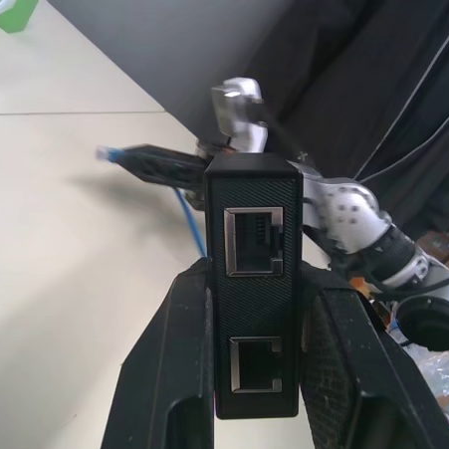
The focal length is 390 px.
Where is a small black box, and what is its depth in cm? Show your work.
Pixel: (252, 189)
Opposite edges: (210, 285), (299, 285)
Size in pixels = 299 - 210 = 89 px
Actual size ≈ 1.9 cm
Distance = focal length × actual size / size in pixels = 390 × 1.9 / 89 = 8.3 cm
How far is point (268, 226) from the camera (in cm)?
8.4
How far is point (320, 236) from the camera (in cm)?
38.4
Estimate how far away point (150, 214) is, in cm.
37.1
